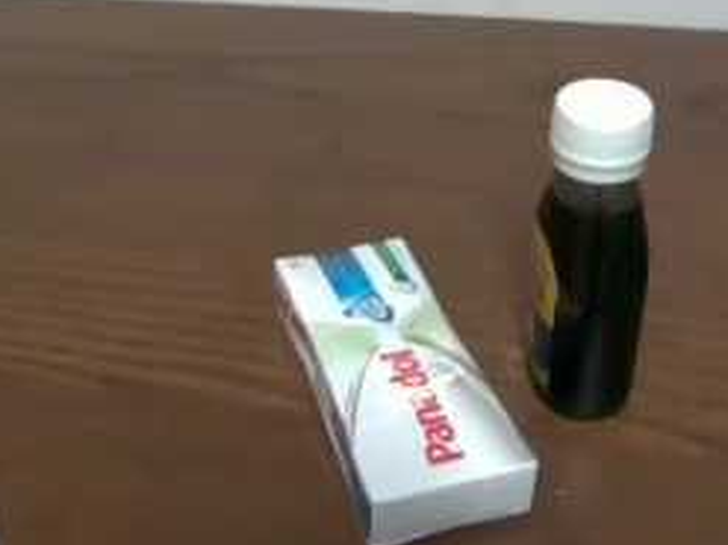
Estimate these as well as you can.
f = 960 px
What's the z-distance of the white Panadol box from the camera (meters)? No need to be exact. Just the number.
Answer:
0.28
0.11 m: is the white Panadol box wider than that? (Y/N)
Answer:
N
Give your best guess for how wide the white cap is. In meters, please. No need to be exact. Just the number.
Answer:
0.03
What distance separates the white cap near (605, 110) from the white Panadol box near (428, 446) (meters)? No need to be exact. Just the number.
Answer:
0.11
Camera-to-white cap range (meters)? No need to be exact. Just the number.
Answer:
0.28
